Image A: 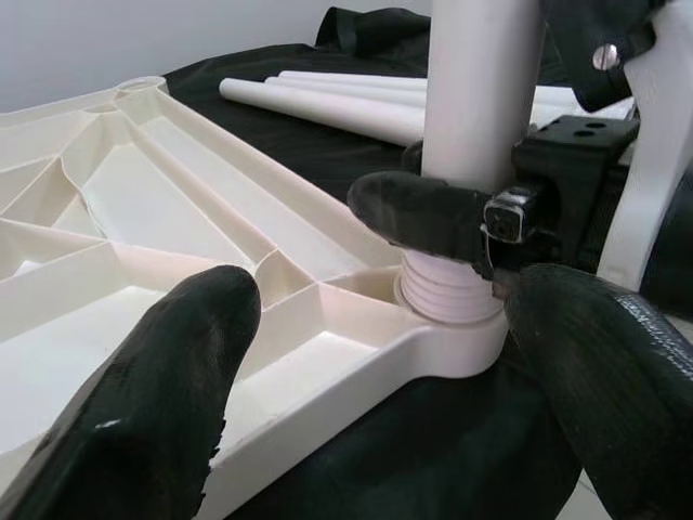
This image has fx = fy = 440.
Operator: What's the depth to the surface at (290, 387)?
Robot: 17.7 centimetres
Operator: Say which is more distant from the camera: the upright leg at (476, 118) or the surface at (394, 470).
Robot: the surface at (394, 470)
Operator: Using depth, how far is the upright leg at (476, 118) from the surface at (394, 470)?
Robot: 12.7 centimetres
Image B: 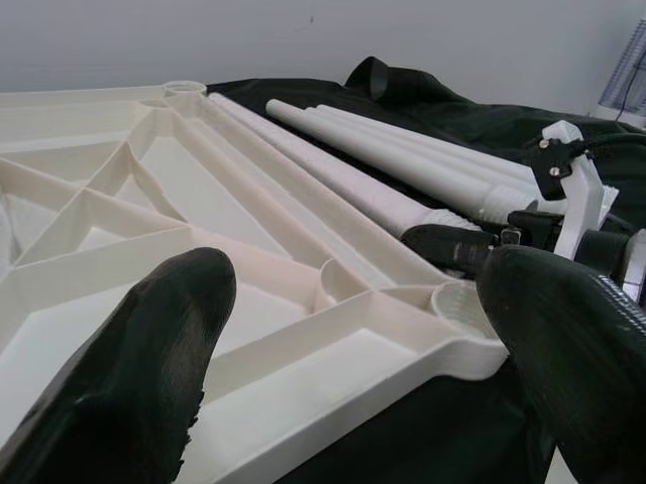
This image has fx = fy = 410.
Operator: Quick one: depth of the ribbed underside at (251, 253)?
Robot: 25.3 centimetres
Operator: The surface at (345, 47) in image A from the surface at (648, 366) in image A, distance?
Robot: 66.8 centimetres
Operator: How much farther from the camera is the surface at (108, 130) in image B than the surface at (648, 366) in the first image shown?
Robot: 33.8 centimetres
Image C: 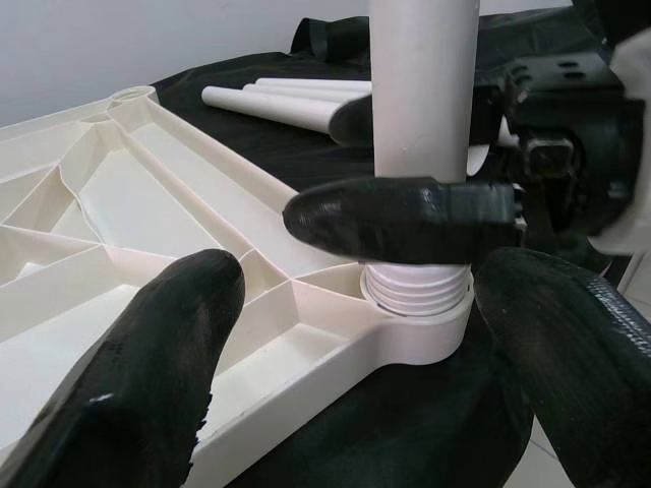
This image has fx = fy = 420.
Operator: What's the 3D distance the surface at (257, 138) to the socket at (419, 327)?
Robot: 28.9 centimetres
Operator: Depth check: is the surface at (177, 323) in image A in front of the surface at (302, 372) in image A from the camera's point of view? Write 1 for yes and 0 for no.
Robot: 1
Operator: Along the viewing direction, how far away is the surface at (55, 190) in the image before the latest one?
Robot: 29.0 centimetres
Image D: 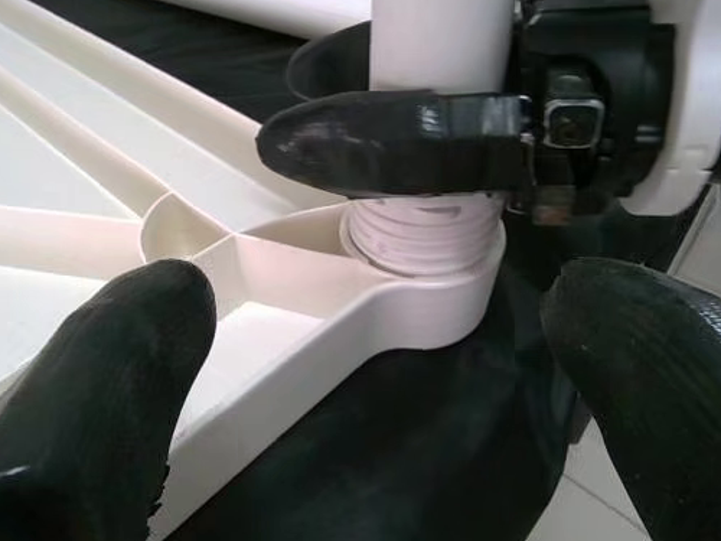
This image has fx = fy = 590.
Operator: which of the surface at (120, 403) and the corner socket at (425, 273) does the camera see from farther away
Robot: the corner socket at (425, 273)
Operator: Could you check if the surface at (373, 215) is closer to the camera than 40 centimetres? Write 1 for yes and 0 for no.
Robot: 1
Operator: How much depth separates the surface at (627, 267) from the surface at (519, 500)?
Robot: 9.3 centimetres
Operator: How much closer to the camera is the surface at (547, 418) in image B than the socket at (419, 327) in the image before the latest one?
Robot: 10.9 centimetres
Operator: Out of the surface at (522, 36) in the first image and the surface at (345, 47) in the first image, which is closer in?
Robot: the surface at (522, 36) in the first image
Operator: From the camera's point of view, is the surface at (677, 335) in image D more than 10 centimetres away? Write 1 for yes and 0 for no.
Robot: 0
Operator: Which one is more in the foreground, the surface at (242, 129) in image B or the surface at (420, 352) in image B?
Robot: the surface at (420, 352) in image B
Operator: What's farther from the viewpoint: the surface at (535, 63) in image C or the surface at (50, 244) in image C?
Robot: the surface at (50, 244) in image C
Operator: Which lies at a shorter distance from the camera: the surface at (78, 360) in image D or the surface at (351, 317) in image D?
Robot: the surface at (78, 360) in image D
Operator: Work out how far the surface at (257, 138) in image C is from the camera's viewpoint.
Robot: 41.0 centimetres
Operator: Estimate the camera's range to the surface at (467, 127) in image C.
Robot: 15.0 centimetres
